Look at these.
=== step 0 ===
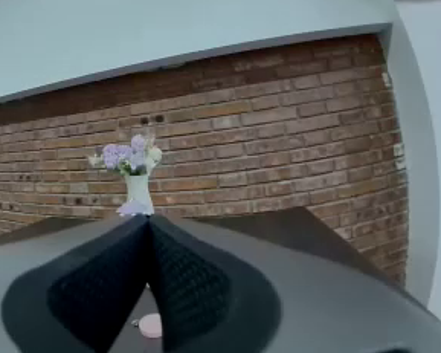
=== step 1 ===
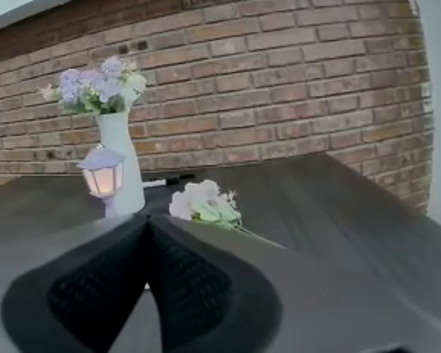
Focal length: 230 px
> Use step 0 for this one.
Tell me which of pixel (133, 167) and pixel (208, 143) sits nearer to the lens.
pixel (133, 167)
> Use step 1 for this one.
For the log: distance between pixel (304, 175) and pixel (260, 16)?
491 mm
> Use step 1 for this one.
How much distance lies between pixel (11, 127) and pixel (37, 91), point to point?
233 mm
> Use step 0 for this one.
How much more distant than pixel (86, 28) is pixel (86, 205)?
249 mm
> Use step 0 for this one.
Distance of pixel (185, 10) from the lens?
755 mm
